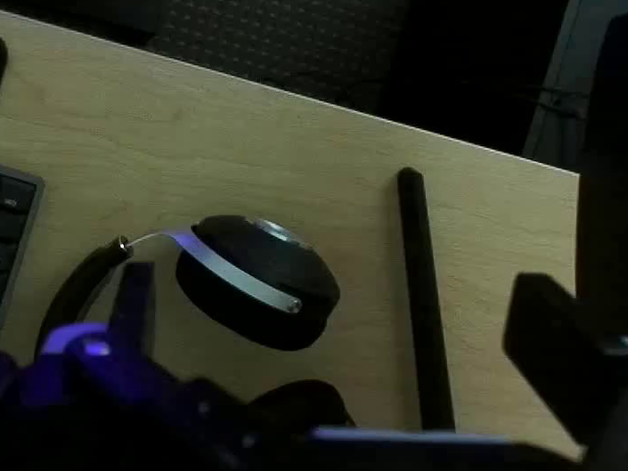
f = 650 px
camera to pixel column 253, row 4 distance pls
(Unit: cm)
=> Its depth is about 125.4 cm.
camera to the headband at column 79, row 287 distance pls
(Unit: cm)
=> Its depth is about 40.7 cm.
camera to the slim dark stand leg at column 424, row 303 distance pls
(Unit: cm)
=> Its depth is about 51.3 cm.
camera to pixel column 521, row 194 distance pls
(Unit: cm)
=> Its depth is about 55.9 cm.
